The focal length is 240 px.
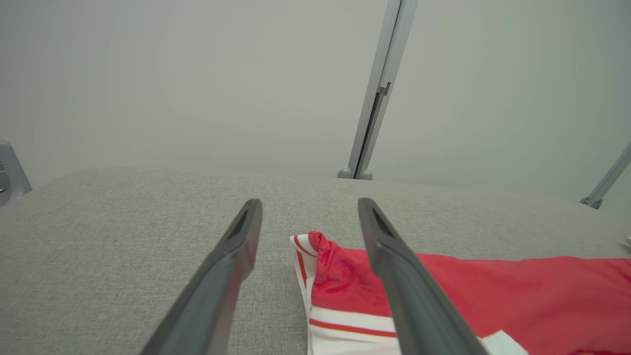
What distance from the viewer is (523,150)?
794mm

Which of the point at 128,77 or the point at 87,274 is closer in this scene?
the point at 87,274

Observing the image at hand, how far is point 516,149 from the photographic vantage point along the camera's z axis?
78.8 centimetres

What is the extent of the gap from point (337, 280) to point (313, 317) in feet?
0.101

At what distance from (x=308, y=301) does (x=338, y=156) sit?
1.965ft

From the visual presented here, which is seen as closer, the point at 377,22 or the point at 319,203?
the point at 319,203

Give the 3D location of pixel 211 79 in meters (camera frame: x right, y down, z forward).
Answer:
(-0.261, -0.277, 0.600)

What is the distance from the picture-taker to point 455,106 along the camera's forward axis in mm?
701

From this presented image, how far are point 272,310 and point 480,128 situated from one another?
83.3 centimetres

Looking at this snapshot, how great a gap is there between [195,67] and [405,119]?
1.912 feet

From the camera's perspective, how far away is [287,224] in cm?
28.1

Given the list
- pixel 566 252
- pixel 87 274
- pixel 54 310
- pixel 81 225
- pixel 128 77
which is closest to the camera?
pixel 54 310

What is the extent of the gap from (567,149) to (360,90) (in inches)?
31.19

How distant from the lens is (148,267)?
206 millimetres

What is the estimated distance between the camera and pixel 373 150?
75.2 centimetres

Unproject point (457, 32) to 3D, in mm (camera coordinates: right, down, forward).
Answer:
(366, -405, 601)

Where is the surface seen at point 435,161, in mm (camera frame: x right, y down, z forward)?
(397, -90, 790)

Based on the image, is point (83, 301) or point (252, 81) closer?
point (83, 301)

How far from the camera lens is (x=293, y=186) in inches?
14.69

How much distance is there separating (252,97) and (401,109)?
0.420 m

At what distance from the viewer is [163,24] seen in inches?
20.85

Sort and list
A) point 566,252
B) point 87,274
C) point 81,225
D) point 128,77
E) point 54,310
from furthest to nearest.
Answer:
point 128,77, point 566,252, point 81,225, point 87,274, point 54,310

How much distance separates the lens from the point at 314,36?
57.7 cm
